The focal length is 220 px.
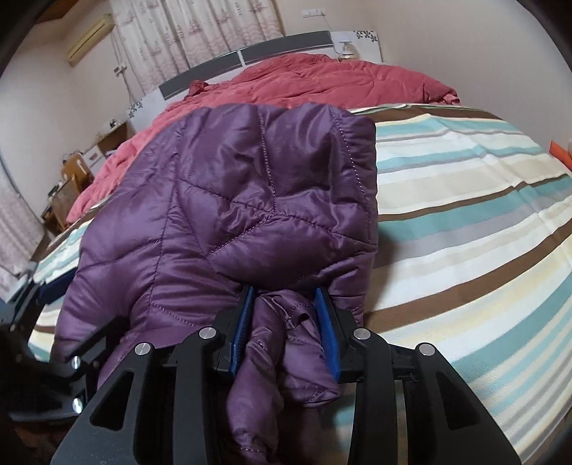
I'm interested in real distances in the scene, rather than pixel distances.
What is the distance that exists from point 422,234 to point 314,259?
0.109m

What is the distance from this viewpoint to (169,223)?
0.116 meters

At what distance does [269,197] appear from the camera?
0.342 feet

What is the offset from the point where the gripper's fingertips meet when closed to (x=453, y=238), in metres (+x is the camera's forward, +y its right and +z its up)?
(0.012, 0.134, 0.038)

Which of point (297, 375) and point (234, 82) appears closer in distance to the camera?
point (297, 375)

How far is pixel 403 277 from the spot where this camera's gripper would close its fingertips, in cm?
8.0

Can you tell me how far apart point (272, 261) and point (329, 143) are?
61 mm

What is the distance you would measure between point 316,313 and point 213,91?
6.453ft

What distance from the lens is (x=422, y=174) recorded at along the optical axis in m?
0.202

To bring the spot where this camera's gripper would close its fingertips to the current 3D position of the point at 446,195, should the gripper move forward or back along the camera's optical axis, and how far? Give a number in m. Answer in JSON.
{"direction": "forward", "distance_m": 0.044}

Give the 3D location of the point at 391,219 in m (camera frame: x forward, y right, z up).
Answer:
(0.173, 0.089, 0.017)

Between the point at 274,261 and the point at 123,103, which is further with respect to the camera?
the point at 123,103

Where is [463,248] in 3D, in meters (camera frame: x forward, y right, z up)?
(0.132, 0.139, -0.006)

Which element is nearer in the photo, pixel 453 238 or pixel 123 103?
pixel 453 238

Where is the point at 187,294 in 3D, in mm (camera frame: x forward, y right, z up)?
(106, -52, -28)

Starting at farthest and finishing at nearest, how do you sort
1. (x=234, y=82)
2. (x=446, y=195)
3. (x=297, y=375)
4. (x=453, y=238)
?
(x=234, y=82) > (x=446, y=195) > (x=453, y=238) > (x=297, y=375)

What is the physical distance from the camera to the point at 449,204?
6.52 inches

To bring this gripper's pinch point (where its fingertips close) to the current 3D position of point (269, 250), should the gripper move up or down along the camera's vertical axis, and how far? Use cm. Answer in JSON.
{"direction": "up", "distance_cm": 3.2}

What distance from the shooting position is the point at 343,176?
0.098 m

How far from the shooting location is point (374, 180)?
0.103 meters

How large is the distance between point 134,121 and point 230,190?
2.803 m

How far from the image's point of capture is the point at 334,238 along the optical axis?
0.098 meters

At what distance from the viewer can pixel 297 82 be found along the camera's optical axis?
69.1 cm

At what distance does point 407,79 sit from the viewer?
19.79 inches

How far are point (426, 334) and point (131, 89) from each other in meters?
2.984

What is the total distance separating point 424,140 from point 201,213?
303mm

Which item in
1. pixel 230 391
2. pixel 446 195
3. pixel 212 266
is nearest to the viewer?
pixel 230 391
